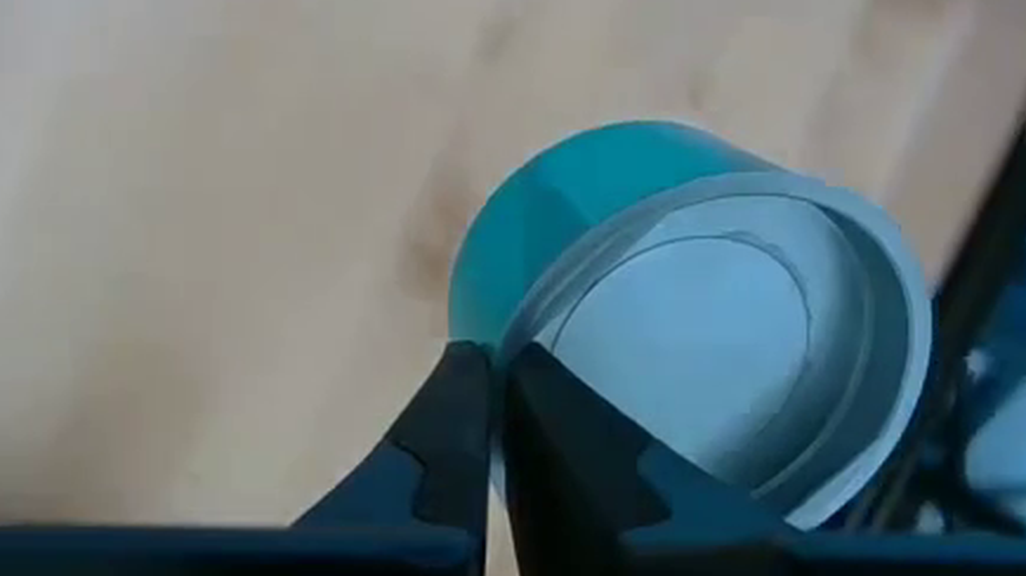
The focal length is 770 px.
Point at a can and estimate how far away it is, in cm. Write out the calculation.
Position in the image: (711, 279)
Edges: (500, 184), (913, 407)
Size in pixels = √((913 − 500)² + (407 − 184)²) = 469 px
Actual size ≈ 7.6 cm
Distance = focal length × actual size ÷ size in pixels = 770 × 7.6 ÷ 469 = 12.5 cm
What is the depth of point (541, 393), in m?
0.086
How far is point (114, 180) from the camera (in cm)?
28.9
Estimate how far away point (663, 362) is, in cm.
12.6
